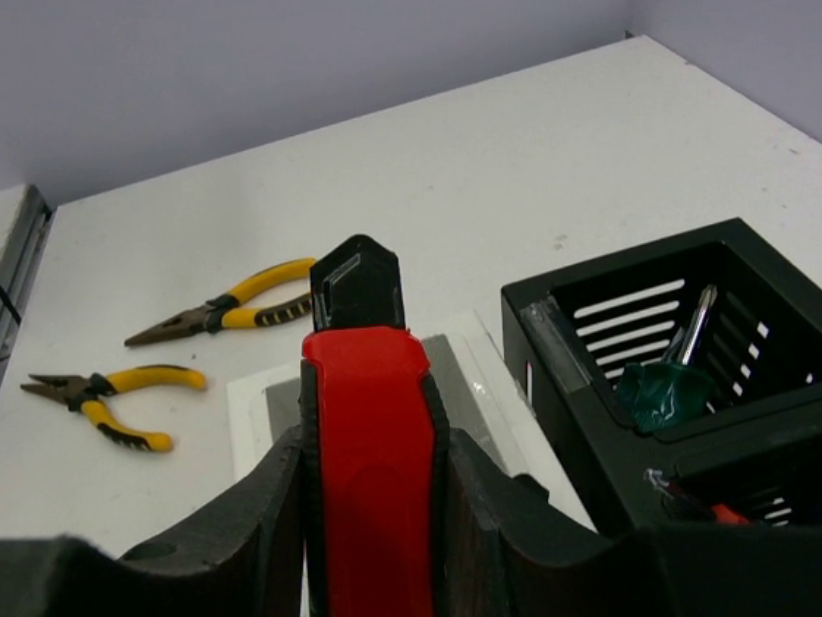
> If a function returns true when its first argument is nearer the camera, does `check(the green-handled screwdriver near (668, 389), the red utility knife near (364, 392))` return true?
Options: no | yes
no
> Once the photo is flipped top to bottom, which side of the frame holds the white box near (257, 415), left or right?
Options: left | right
left
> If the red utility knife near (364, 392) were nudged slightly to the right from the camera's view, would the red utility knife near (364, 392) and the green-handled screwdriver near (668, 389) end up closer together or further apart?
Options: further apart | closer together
closer together
